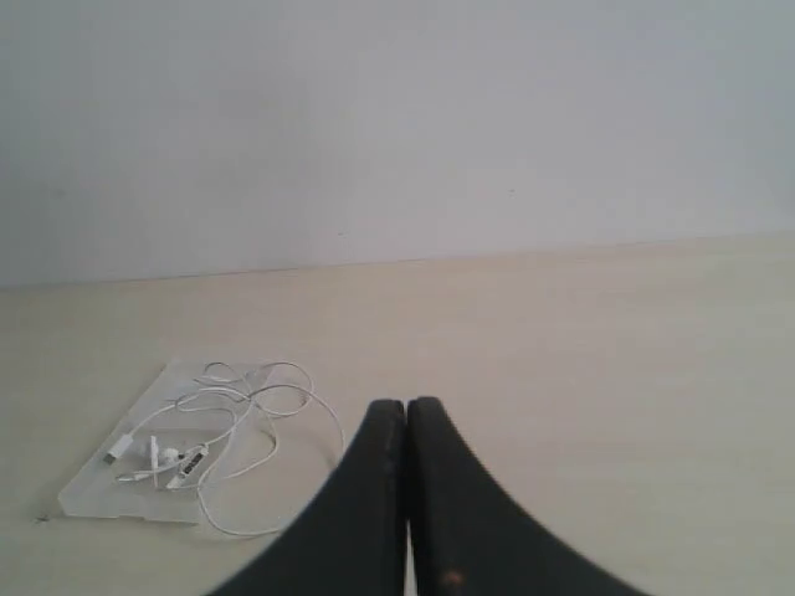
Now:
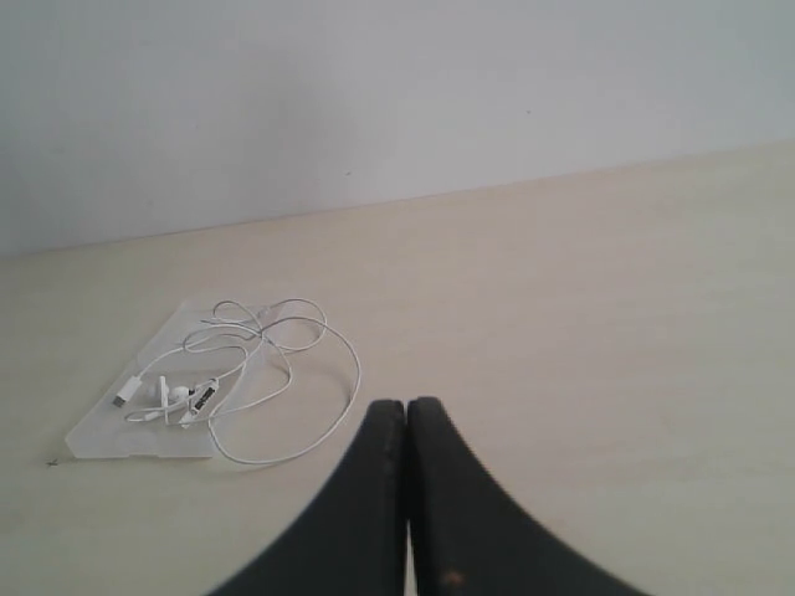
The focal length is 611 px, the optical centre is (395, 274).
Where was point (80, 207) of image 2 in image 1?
[76, 250]
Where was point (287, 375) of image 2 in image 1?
[273, 442]
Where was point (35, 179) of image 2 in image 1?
[35, 221]
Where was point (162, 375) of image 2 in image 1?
[153, 434]
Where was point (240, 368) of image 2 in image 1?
[228, 434]
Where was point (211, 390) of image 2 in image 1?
[200, 455]
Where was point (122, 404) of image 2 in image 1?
[113, 461]
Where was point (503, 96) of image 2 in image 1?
[490, 177]
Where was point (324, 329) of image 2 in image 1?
[311, 397]
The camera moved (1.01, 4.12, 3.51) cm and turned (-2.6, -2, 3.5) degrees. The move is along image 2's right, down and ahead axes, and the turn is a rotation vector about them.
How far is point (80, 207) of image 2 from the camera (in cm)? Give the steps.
Match in image 1: (76, 250)
Lens distortion: small
Corrected for the turn = (76, 250) rotated by (2.6, 2, -3.5) degrees = (100, 241)
Disparity in y = 241 - 207 = 34 px
Pixels from centre = 241 - 274 = -33 px
Depth = (focal length × move down - pixels from centre × move ahead) / disparity = (611 × 4.12 - (-33) × 3.51) / 34 = (2517.32 - (-115.83)) / 34 = 2633.15 / 34 = 77.4 cm
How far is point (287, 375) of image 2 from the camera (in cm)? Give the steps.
Match in image 1: (273, 442)
Lens distortion: small
Corrected for the turn = (273, 442) rotated by (2.6, 2, -3.5) degrees = (306, 418)
Disparity in y = 418 - 375 = 43 px
Pixels from centre = 418 - 274 = 144 px
Depth = (focal length × move down - pixels from centre × move ahead) / disparity = (611 × 4.12 - 144 × 3.51) / 43 = (2517.32 - 505.44) / 43 = 2011.88 / 43 = 46.8 cm
